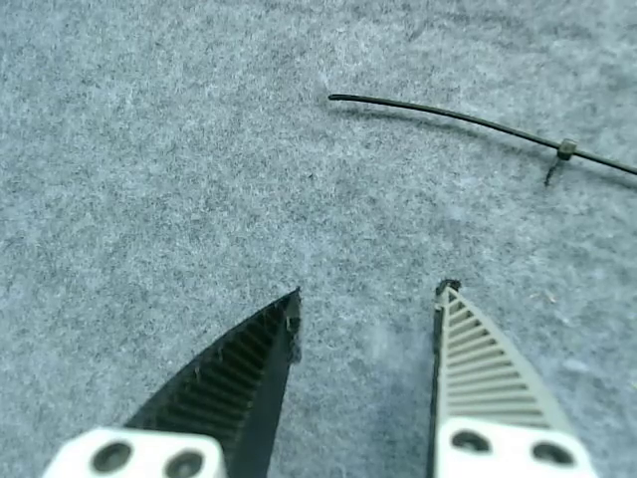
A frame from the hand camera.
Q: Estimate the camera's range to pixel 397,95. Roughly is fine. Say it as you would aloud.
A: One hundred fifty-one millimetres
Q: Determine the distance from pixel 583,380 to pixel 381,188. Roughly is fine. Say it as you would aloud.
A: Seventy-nine millimetres
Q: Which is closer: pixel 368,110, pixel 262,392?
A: Pixel 262,392
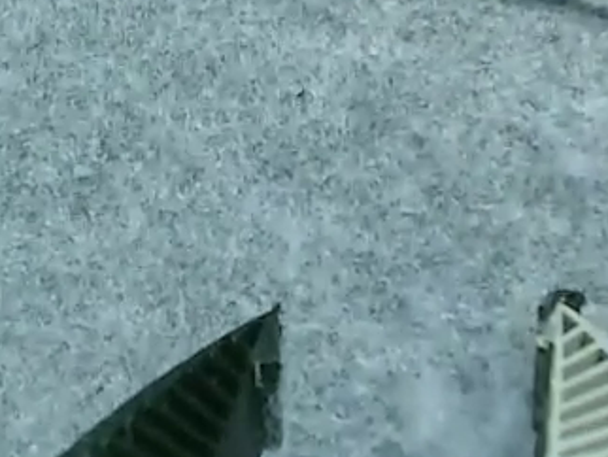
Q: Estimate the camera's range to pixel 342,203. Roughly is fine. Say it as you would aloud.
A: One hundred fifty-two millimetres
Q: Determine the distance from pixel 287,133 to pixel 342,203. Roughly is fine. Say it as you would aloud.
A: Eighteen millimetres
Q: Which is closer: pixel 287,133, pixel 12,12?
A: Pixel 287,133
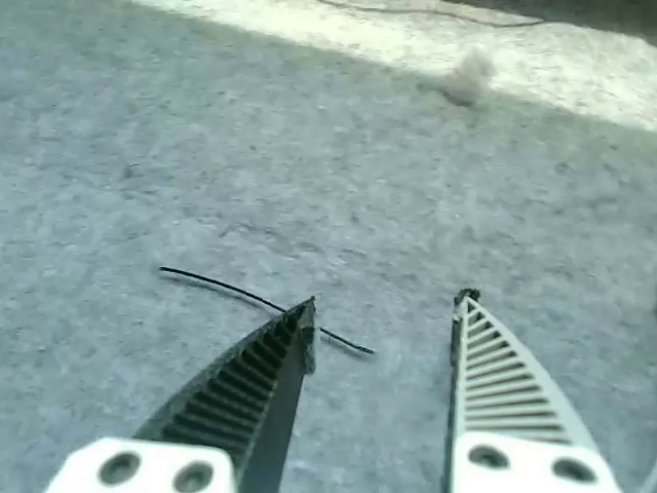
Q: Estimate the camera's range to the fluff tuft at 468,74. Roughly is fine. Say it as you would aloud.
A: Two hundred seventy millimetres
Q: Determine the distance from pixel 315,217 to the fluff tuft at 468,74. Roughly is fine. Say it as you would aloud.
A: One hundred twenty-six millimetres
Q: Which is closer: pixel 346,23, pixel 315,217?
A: Pixel 315,217
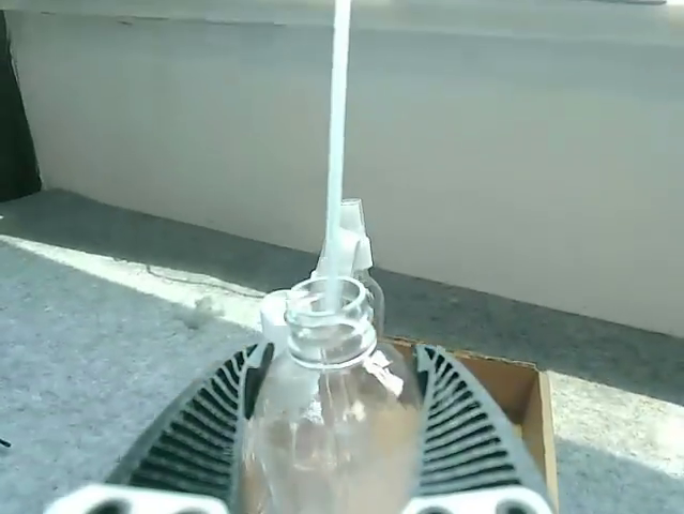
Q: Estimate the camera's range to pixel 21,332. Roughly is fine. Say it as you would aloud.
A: Four hundred millimetres
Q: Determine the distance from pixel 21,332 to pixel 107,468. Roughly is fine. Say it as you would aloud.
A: One hundred eighty-two millimetres
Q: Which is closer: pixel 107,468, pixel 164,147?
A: Pixel 107,468
